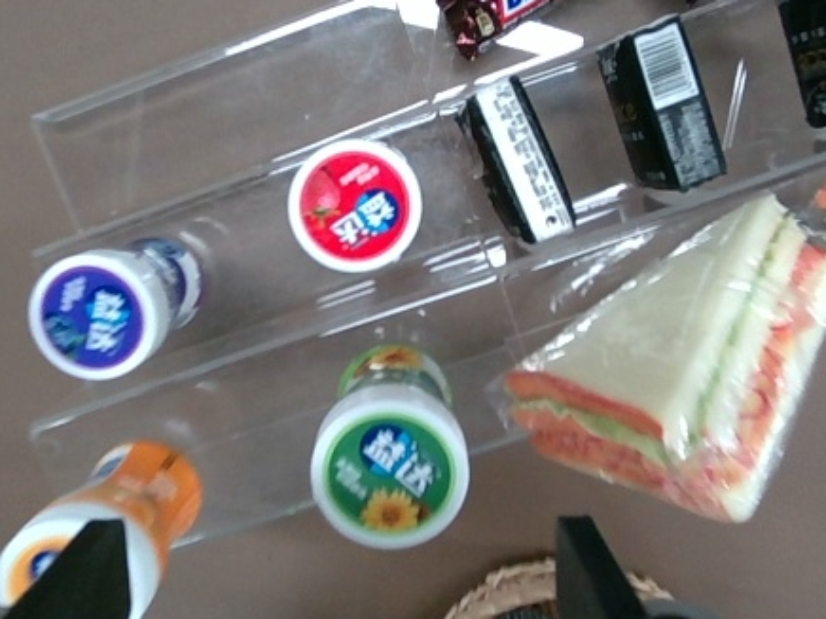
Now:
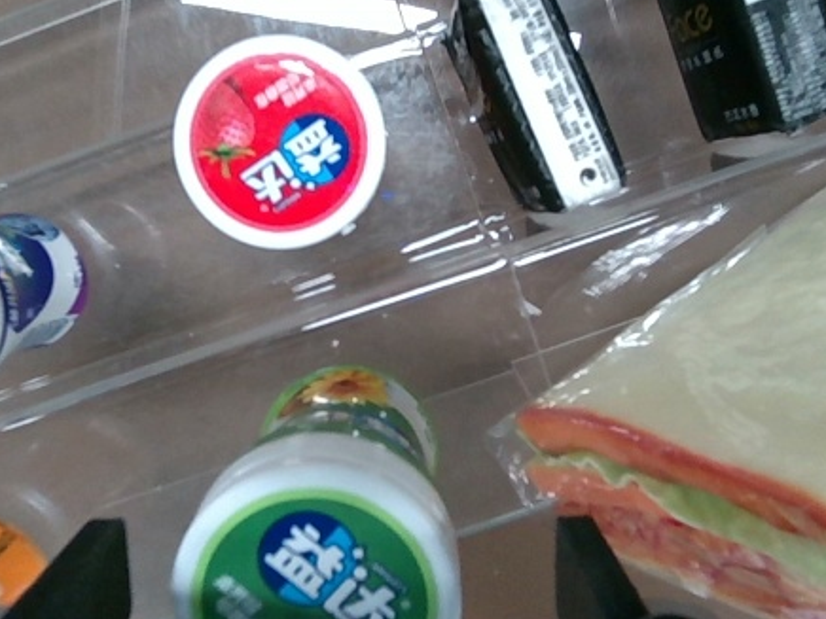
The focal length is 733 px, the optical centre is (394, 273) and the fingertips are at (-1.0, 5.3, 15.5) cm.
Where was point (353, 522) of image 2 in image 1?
[410, 430]
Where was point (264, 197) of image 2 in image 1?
[345, 240]
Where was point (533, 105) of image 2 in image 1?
[515, 175]
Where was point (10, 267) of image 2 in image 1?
[167, 279]
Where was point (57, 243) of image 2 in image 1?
[185, 259]
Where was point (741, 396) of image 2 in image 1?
[625, 363]
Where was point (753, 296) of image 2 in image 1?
[642, 304]
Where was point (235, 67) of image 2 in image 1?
[327, 160]
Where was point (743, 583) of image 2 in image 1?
[628, 470]
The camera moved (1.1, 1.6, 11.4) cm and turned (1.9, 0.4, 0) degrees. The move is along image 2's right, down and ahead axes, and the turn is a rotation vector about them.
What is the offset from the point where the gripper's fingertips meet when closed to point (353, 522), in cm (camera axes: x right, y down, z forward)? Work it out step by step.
Match in image 1: (410, 430)
Lens distortion: small
With the camera's turn undone = (410, 430) rotated by (-1.9, -0.4, 0) degrees = (405, 456)
Parallax in y = 456 - 522 = -66 px
Pixels from centre = 456 - 273 = 183 px
Depth = (focal length * move down - pixels from centre * move ahead) / parallax = (733 * 1.6 - 183 * 11.4) / (-66) = (1172.8 - 2086.2) / (-66) = -913.4 / (-66) = 13.8 cm
Right of the camera = (x - centre x) * depth / focal length = (353 - 394) * 13.8 / 733 = -0.8 cm
Down from the camera = (y - centre y) * depth / focal length = (522 - 273) * 13.8 / 733 = 4.7 cm
From the fingertips = (right, down, depth) - fingertips = (-0.8, 4.7, 13.8) - (-1.0, 5.3, 15.5) = (0.2, -0.6, -1.7) cm
Would closing now pinch that exact spot? yes
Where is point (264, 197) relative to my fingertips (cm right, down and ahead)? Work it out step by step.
Match in image 1: (345, 240)
Lens distortion: small
With the camera's turn undone = (345, 240) rotated by (-1.9, -0.4, 0) degrees = (340, 264)
Parallax in x = 340 - 264 = 76 px
Pixels from centre = 340 - 394 = -54 px
Depth = (focal length * move right - pixels from centre * move ahead) / parallax = (733 * 1.1 - (-54) * 11.4) / 76 = (806.3 - (-615.6)) / 76 = 1421.9 / 76 = 18.7 cm
Right of the camera = (x - centre x) * depth / focal length = (264 - 394) * 18.7 / 733 = -3.3 cm
Down from the camera = (y - centre y) * depth / focal length = (197 - 273) * 18.7 / 733 = -1.9 cm
From the fingertips = (right, down, depth) - fingertips = (-3.3, -1.9, 18.7) - (-1.0, 5.3, 15.5) = (-2.3, -7.2, 3.2) cm
Would closing now pinch that exact spot? no
